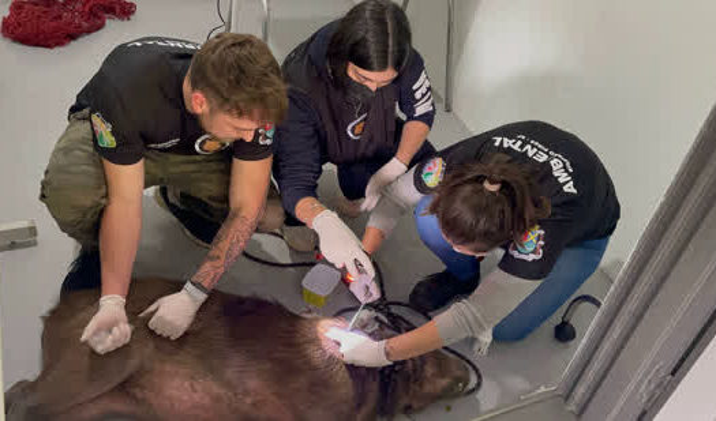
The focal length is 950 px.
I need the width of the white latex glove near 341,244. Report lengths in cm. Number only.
10.4
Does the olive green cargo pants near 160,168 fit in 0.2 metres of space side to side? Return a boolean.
False
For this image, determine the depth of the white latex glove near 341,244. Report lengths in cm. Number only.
266.0
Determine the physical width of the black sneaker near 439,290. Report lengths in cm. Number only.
10.1
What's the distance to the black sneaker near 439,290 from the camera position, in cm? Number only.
295.4
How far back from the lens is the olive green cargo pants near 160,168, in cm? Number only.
276.4
